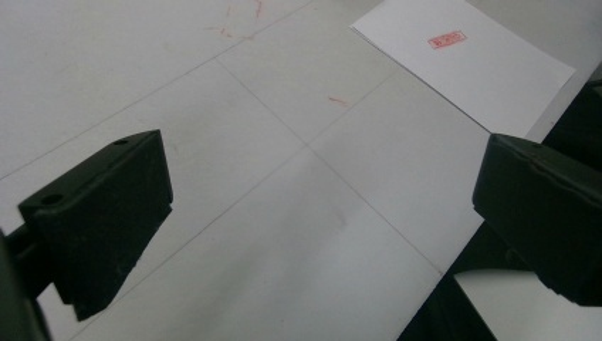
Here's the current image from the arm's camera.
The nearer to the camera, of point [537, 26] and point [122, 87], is point [122, 87].
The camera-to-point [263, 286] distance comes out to 155 millimeters.
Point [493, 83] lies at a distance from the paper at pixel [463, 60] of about 28 millimeters.
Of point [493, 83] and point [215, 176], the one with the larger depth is point [493, 83].
